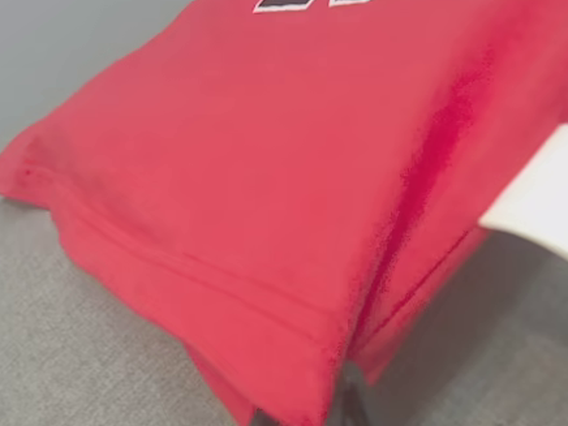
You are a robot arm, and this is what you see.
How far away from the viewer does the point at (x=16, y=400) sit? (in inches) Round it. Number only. 8
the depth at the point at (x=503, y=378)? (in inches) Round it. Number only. 5
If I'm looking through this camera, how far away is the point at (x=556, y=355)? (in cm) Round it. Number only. 13
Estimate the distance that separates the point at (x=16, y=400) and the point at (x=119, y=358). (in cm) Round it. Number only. 4
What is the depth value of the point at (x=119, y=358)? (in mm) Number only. 189
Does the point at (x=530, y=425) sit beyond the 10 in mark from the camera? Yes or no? no
